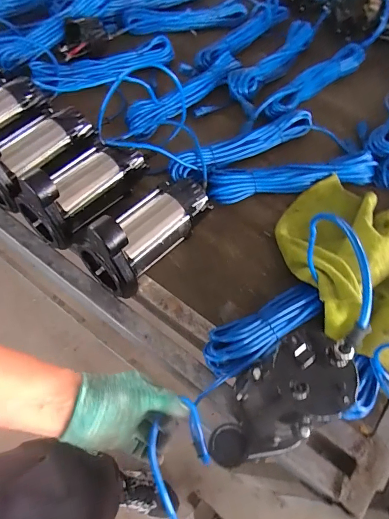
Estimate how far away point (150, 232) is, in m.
0.585
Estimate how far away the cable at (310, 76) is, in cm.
91.2
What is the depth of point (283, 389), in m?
0.404
